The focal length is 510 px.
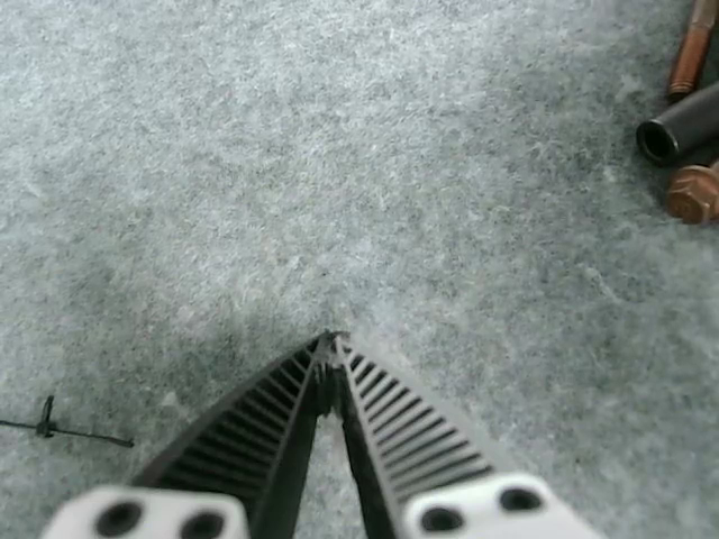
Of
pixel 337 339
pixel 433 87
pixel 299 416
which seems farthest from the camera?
pixel 433 87

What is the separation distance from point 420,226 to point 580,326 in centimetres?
6.2

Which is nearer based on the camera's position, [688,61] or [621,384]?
[621,384]

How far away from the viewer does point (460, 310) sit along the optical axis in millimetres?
168

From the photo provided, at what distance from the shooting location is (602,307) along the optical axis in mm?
161

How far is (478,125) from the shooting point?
0.19 m

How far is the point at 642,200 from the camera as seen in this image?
6.75 inches

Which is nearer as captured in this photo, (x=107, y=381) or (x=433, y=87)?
(x=107, y=381)

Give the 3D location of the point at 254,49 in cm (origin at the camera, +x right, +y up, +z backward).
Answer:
(-4.6, 9.6, -22.3)

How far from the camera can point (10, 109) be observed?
0.23 meters

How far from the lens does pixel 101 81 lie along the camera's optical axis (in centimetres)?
23.2

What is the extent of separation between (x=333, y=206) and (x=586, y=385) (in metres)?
0.10

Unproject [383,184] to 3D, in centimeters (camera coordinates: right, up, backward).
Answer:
(0.9, 3.1, -18.9)

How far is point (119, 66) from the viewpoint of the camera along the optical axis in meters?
0.23

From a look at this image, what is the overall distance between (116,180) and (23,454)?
0.11 metres

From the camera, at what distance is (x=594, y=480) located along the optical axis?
0.14 meters

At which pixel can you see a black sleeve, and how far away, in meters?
(684, 129), 0.164 meters

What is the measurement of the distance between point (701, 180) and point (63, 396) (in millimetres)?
225

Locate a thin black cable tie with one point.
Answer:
[52,427]
